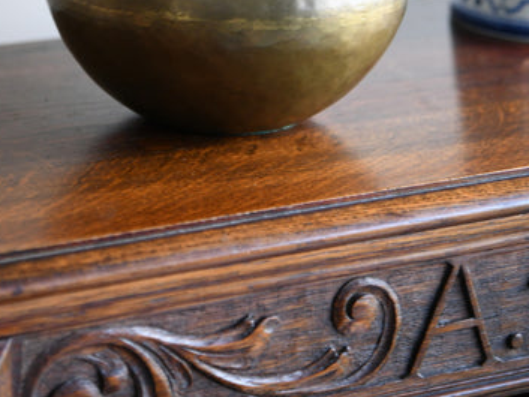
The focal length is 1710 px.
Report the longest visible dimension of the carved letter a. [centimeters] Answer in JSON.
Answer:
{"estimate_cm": 6.3}
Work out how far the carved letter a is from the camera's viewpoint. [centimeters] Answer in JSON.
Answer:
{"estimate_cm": 94.4}
